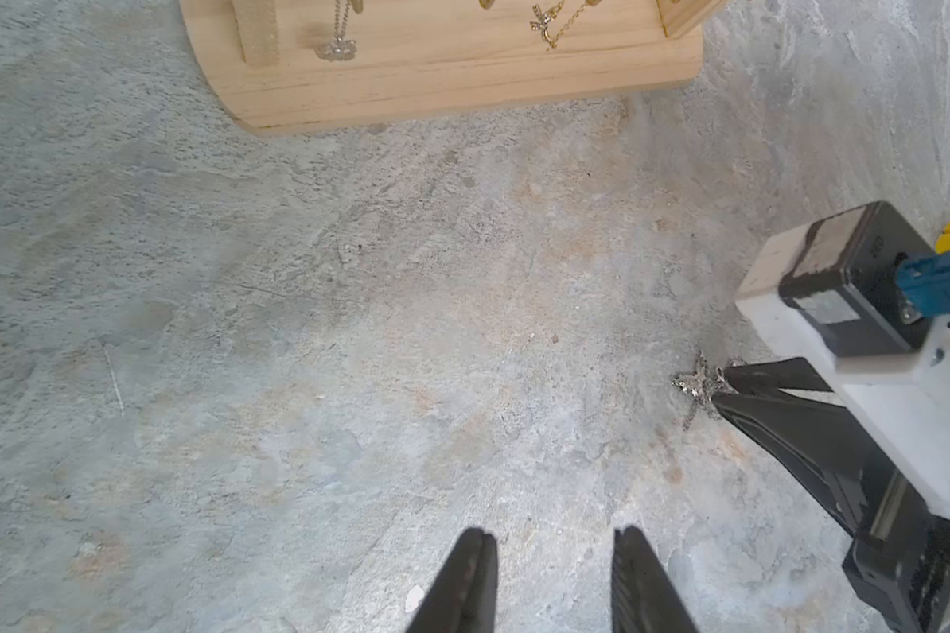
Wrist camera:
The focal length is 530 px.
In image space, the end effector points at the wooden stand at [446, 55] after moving up.
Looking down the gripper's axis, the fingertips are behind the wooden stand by 0.187 m.
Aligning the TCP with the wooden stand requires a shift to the left.
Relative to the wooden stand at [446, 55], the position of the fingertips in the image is lower.
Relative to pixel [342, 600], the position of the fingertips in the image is higher.
